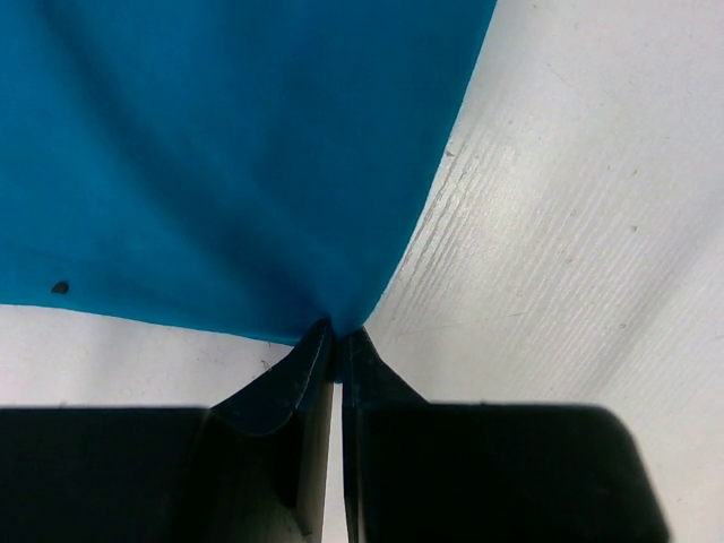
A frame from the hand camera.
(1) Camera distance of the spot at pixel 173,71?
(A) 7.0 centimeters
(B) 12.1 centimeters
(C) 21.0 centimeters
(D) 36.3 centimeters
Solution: (B) 12.1 centimeters
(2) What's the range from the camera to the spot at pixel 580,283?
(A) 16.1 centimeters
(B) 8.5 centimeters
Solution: (A) 16.1 centimeters
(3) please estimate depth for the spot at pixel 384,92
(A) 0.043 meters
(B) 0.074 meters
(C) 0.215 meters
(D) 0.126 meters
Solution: (D) 0.126 meters
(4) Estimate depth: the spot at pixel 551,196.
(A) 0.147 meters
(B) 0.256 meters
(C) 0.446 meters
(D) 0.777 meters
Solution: (A) 0.147 meters
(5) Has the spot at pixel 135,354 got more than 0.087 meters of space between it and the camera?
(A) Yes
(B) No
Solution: (A) Yes
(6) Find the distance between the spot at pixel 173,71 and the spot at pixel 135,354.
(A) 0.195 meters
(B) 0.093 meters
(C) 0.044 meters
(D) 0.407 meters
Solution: (B) 0.093 meters
